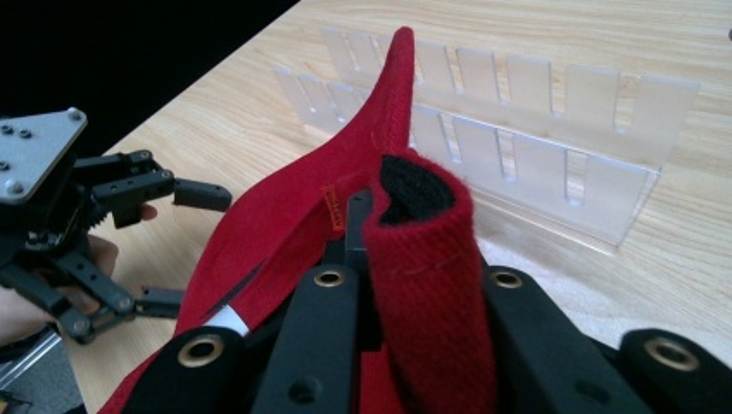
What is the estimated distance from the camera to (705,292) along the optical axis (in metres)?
0.190

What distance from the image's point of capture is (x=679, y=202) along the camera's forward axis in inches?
8.70

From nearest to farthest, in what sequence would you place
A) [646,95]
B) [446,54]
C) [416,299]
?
[416,299]
[646,95]
[446,54]

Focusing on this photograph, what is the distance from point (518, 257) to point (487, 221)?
0.108 feet

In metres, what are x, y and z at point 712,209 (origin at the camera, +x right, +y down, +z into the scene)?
(0.198, 0.002, 0.213)

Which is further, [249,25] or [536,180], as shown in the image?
[249,25]

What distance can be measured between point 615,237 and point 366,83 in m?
0.257

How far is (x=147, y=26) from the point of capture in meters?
0.688

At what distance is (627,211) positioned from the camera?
0.188 m

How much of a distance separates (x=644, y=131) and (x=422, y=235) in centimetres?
23.5

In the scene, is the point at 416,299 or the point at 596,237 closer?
the point at 416,299

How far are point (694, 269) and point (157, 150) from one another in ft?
1.635

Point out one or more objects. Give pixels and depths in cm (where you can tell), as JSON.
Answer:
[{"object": "clear slotted plastic rack", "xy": [537, 130]}, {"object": "red cloth", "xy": [432, 294], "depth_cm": 6.2}]

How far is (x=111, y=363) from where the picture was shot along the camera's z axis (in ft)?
0.915

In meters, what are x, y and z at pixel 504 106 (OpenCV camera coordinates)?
(0.106, -0.077, 0.285)

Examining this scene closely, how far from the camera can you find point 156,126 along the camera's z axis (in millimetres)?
483

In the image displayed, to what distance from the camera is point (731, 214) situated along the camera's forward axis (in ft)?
0.683

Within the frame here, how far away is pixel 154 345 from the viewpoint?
27.7cm
